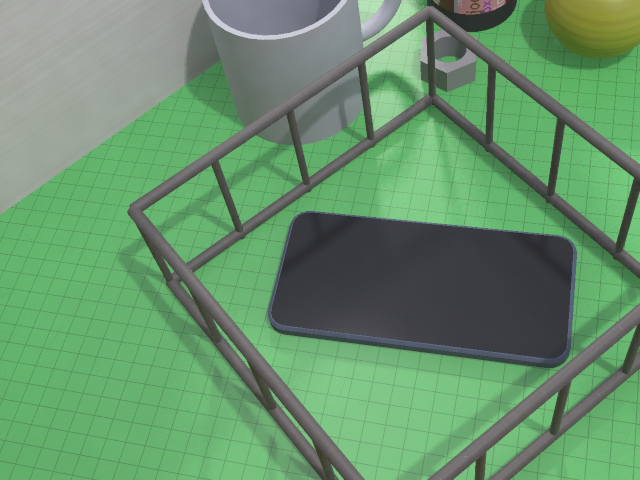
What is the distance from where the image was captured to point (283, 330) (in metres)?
0.468

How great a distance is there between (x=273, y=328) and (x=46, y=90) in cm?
18.2

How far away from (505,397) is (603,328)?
0.061 meters

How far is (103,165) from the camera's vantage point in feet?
1.802

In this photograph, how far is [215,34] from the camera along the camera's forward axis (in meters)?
0.490

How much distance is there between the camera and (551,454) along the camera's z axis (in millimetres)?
424

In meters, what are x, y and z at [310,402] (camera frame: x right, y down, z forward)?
(-0.005, 0.080, 0.452)

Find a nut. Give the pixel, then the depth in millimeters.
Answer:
(450, 70), 532 millimeters

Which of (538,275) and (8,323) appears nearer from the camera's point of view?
(538,275)

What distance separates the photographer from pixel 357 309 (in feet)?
1.532

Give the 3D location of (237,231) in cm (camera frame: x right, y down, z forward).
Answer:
(-4.5, -0.5, 50.2)

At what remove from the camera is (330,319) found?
0.466m

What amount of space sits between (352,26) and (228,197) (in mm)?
114

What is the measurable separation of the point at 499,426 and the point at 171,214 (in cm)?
24.3

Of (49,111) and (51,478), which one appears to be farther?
(49,111)

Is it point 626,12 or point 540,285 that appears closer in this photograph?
point 540,285

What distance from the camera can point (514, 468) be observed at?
41.5 cm

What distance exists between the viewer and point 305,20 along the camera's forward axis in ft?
1.842
